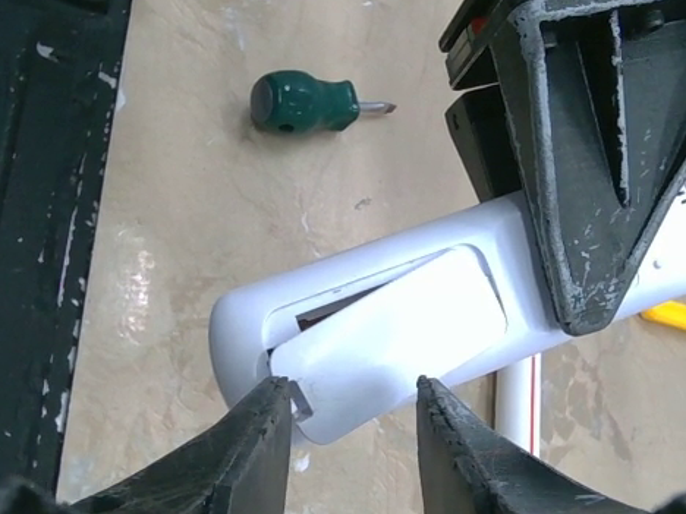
> Given 31 centimeters, is point x=380, y=261 nearer the camera than that? True or false?
True.
> Judging by depth only, is point x=210, y=177 nearer to the viewer than point x=509, y=191? True or false?
False.
> Give me the depth of point x=8, y=308. (Unit: cm)
About 27.5 centimeters.
> I'd like the distance from the camera to point x=540, y=331. (Unit: cm)
About 16.7 centimeters.
> I'm wondering how far point x=380, y=261 is from point x=543, y=257. (Unit: cm)
About 4.2 centimeters.
